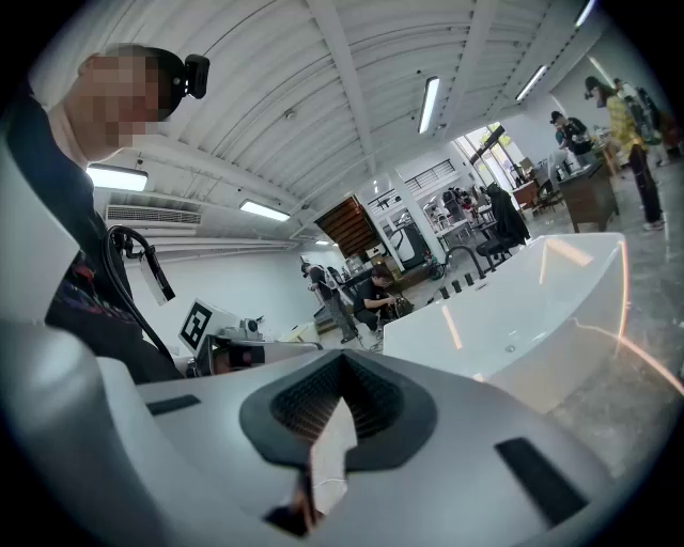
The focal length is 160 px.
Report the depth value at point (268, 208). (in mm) 2191
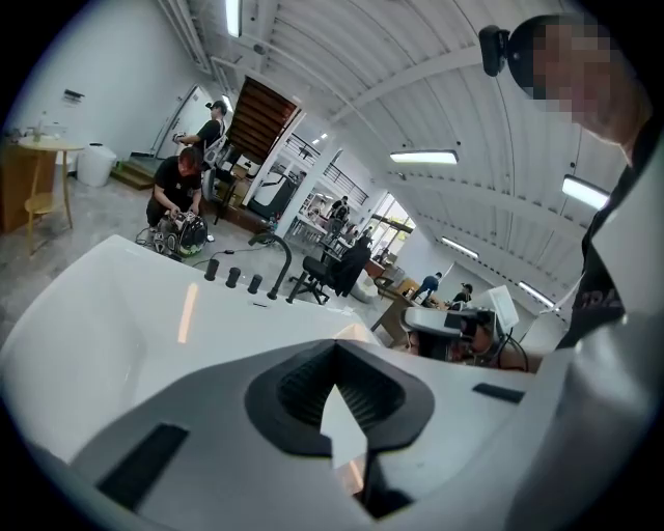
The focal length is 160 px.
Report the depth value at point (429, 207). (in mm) 3441
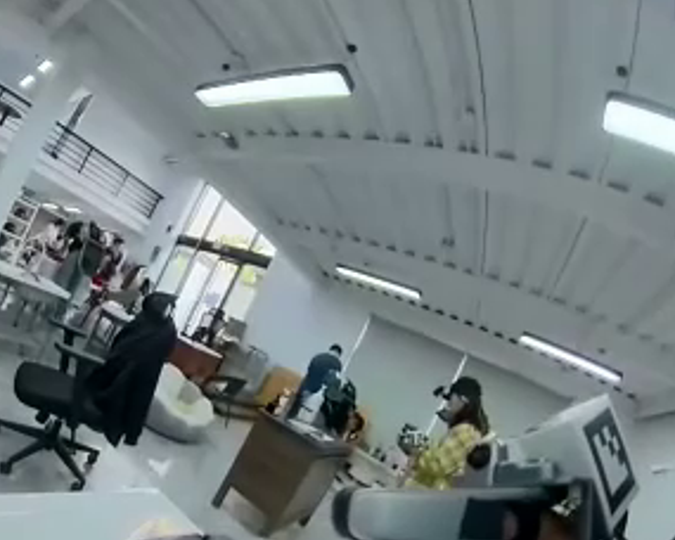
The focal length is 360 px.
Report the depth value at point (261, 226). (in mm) 4452
